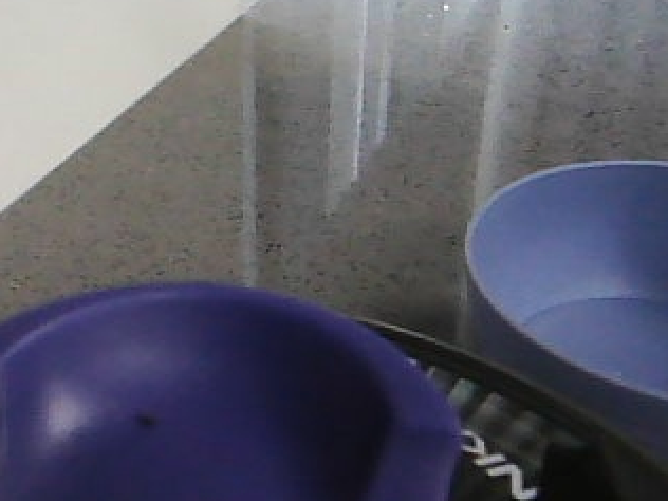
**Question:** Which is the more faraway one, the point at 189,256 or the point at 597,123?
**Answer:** point at 597,123

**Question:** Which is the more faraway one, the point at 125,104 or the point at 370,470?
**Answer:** point at 125,104

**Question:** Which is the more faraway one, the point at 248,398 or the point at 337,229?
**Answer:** point at 337,229

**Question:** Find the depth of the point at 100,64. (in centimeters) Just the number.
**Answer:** 55.5

